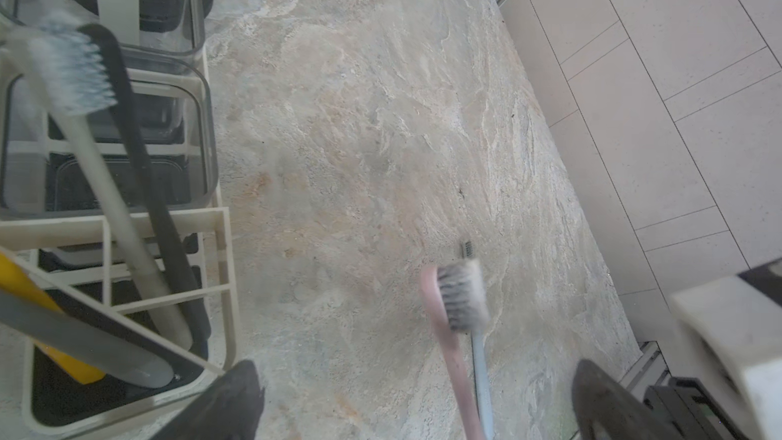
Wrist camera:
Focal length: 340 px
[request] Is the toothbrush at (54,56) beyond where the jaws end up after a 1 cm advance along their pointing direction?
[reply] yes
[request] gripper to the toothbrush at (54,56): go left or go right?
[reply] left
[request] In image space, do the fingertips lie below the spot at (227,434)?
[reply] no
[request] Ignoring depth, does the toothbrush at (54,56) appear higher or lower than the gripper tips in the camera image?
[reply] higher
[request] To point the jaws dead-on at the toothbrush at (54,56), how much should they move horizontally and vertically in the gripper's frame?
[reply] 8.8 cm to the left / 7.6 cm up
